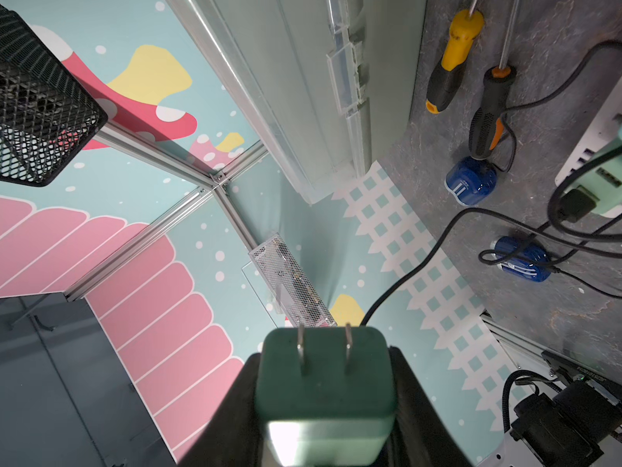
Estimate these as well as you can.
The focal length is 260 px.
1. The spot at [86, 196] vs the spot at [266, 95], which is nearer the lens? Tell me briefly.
Going with the spot at [266, 95].
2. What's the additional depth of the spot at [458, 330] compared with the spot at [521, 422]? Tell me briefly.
32.6 centimetres behind.
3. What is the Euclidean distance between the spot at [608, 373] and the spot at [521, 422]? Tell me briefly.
It comes to 13.6 centimetres.
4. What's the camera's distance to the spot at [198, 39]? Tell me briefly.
I'd estimate 20.8 centimetres.
